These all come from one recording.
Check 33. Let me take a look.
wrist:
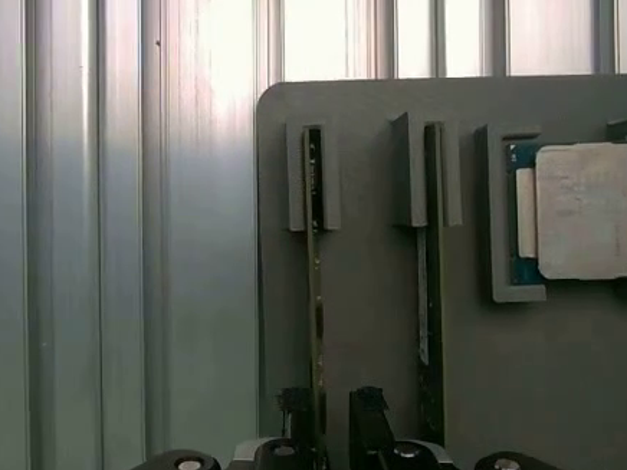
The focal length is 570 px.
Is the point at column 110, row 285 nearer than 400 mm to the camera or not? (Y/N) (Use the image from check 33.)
Y
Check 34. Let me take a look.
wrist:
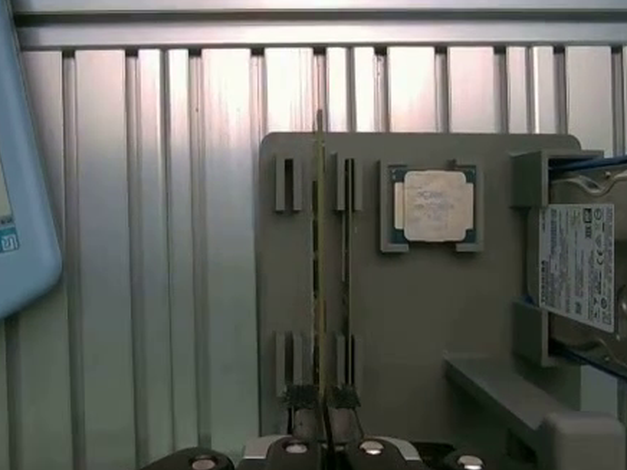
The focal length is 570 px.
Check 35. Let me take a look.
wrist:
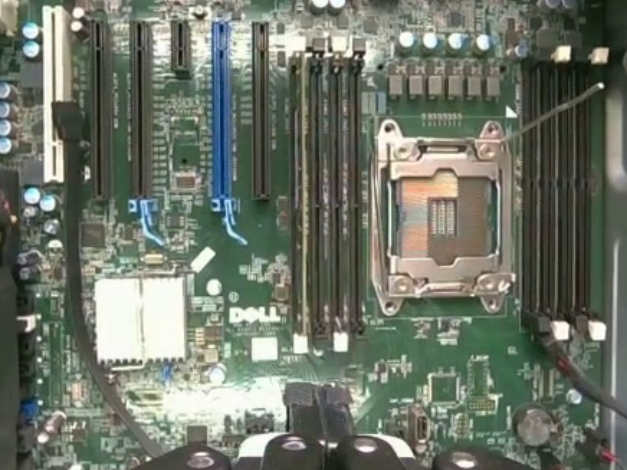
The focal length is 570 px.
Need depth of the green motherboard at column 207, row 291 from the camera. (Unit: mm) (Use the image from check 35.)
294 mm
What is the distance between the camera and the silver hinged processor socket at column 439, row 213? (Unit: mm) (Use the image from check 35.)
303 mm
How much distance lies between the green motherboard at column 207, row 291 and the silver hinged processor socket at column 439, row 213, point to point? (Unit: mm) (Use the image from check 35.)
128 mm
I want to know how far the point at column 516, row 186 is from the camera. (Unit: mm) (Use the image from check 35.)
310 mm
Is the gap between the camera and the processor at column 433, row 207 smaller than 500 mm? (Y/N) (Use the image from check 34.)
Y
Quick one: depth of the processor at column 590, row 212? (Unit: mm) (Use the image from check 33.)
183 mm
